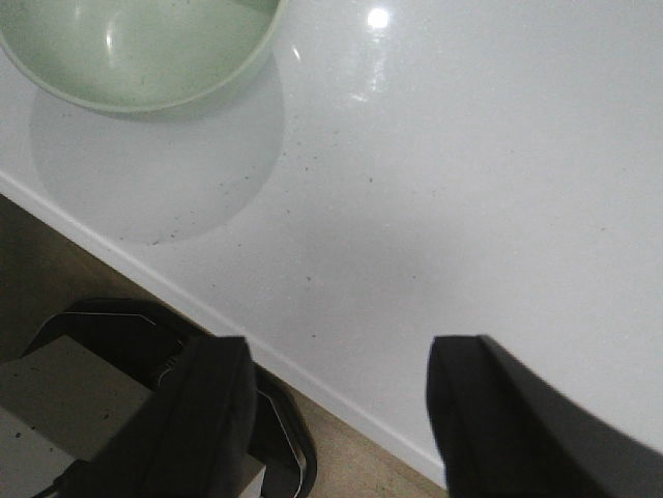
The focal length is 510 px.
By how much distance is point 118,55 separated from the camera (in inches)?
11.27

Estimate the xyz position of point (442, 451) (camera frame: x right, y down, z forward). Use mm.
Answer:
(22, 41, 99)

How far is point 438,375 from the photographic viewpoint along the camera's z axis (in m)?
0.10

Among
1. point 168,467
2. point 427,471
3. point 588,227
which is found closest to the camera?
point 168,467

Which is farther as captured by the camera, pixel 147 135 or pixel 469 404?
pixel 147 135

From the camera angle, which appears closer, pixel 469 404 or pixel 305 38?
pixel 469 404

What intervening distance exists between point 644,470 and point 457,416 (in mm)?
29

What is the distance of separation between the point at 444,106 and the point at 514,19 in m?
0.07

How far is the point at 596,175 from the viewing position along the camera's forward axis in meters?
0.28

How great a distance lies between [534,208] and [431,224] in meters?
0.06

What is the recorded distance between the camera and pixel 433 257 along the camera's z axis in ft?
0.89

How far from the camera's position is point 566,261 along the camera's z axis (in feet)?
0.89

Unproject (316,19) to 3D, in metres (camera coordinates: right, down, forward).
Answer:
(-0.007, -0.124, 0.293)

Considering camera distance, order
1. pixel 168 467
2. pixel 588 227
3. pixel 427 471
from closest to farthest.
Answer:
pixel 168 467 < pixel 427 471 < pixel 588 227

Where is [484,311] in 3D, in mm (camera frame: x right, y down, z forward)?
(81, 39, 265)

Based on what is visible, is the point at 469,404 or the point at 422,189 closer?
the point at 469,404

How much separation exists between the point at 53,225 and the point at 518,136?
255 millimetres

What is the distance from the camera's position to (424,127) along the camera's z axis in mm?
282

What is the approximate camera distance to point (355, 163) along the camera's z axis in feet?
0.91

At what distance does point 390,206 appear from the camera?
0.27 meters

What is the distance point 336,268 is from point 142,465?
0.647 feet

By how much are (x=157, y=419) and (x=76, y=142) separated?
239 mm

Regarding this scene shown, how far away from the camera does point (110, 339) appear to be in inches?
37.22
